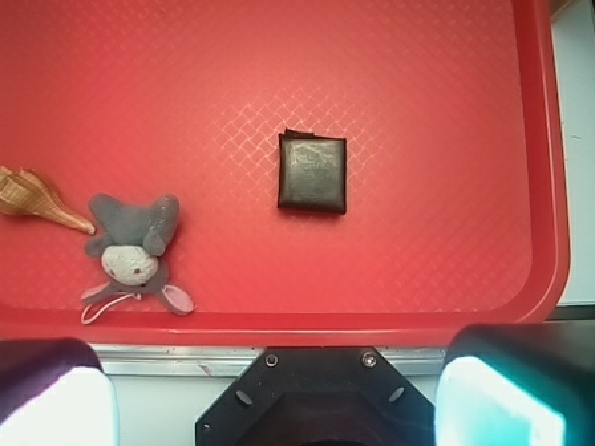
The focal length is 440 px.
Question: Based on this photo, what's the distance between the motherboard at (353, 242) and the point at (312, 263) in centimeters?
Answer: not in frame

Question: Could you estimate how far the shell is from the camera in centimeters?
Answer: 27.0 centimeters

